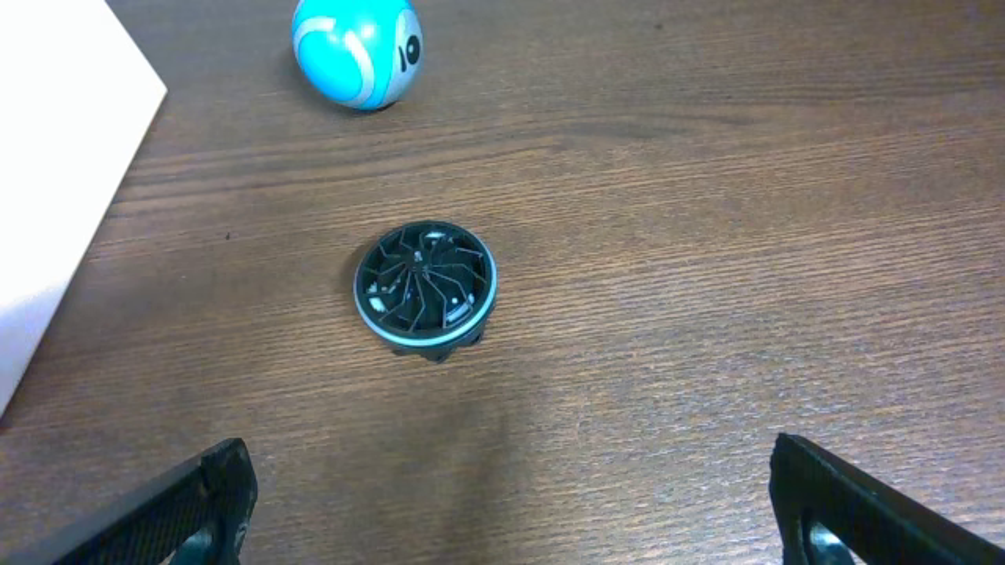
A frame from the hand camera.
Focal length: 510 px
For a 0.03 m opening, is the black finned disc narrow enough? no
